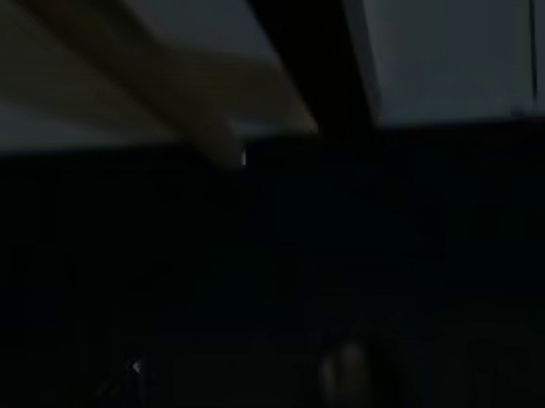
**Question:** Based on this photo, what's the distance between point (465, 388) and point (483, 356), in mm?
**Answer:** Roughly 28 millimetres in a straight line.

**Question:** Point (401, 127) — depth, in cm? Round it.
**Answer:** Point (401, 127) sits about 64 centimetres away.

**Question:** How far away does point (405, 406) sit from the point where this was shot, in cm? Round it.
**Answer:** It's roughly 60 centimetres from the lens.

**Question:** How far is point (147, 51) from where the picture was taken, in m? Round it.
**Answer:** Roughly 0.47 metres from the viewpoint.

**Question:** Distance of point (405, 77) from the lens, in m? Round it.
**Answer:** About 0.65 metres.

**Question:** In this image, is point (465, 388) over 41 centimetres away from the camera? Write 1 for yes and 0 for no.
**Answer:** 1

